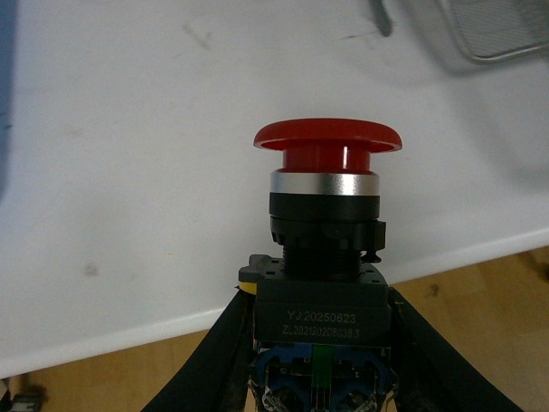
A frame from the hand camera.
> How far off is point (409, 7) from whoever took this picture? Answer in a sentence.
It's roughly 321 mm from the lens.
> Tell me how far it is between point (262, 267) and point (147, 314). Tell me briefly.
Close to 173 mm.
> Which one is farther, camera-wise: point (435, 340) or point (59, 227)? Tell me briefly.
Point (59, 227), I'd say.
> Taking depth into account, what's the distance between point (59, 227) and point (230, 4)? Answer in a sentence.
That's roughly 249 mm.
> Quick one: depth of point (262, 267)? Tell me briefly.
About 92 mm from the camera.
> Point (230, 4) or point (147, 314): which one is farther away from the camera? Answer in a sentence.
That's point (230, 4).
